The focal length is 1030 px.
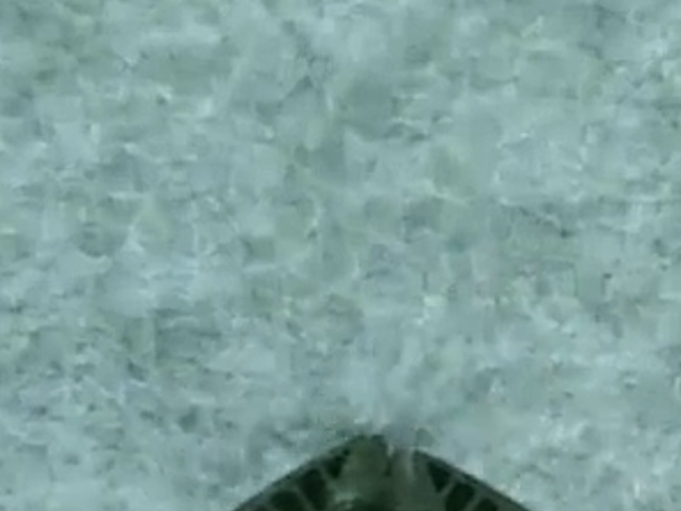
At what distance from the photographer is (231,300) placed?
0.122 m

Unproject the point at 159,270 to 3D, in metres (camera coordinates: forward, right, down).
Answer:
(0.123, -0.020, 0.002)

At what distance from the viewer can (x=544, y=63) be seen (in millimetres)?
118

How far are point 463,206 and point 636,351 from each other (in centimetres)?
2.6

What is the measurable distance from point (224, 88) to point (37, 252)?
28mm

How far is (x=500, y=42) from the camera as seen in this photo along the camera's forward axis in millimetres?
119

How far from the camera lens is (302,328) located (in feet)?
0.398

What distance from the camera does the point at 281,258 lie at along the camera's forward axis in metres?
0.121

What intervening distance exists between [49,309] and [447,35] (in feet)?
0.181

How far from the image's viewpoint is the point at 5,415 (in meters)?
0.125

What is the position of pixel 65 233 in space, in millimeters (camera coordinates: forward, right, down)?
(124, -31, -2)

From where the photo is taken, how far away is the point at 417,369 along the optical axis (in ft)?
0.394

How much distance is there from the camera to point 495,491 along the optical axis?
0.110 m

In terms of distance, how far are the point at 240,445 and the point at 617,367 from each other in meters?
0.045

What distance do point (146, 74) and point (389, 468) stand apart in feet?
0.173

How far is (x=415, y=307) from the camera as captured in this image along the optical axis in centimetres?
12.0

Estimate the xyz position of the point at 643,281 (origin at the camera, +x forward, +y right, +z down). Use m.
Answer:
(0.117, 0.035, 0.003)

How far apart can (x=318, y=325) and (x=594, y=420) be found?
3.4 cm
